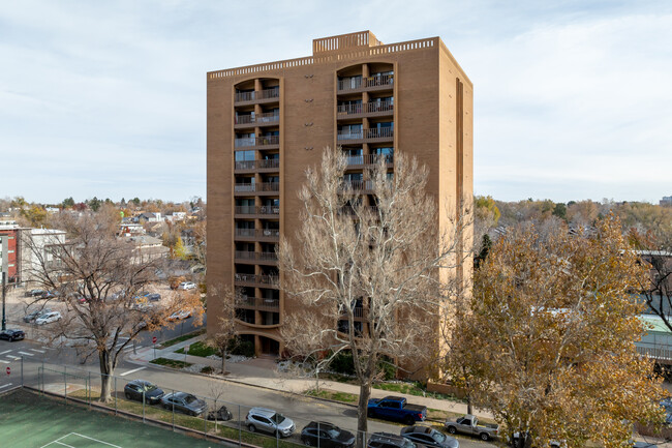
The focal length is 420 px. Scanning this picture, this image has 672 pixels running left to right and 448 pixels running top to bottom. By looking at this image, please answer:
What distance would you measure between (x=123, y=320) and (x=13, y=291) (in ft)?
163

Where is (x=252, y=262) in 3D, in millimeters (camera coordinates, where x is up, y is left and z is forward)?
(-3141, 6833, 34750)

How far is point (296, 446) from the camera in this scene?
20.5m

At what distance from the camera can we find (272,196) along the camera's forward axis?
35.0 metres

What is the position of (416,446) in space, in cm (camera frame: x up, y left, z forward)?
(-1045, -377, 1989)

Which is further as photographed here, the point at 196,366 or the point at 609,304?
the point at 196,366

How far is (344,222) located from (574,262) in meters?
13.7

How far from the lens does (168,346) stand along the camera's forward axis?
38.4m

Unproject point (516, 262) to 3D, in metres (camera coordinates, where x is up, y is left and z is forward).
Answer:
(-1.36, -6.40, 15.01)

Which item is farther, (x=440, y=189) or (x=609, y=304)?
(x=440, y=189)

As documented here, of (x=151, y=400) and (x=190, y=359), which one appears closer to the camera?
(x=151, y=400)

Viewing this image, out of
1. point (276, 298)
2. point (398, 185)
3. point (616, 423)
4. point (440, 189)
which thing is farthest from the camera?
point (276, 298)

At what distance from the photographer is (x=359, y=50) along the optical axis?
106 feet

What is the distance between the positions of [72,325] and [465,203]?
24.8 m

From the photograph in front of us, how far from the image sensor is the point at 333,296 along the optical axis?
75.5ft

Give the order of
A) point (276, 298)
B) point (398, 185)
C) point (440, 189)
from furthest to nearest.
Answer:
point (276, 298) → point (440, 189) → point (398, 185)

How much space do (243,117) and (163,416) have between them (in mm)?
23446

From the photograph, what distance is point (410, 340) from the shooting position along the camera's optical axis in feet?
71.0

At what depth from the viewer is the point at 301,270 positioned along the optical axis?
3253 centimetres

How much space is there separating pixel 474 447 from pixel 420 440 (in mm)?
2842

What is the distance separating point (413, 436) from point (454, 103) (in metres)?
24.5

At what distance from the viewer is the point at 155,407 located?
25.1 meters

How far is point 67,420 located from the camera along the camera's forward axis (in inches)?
923
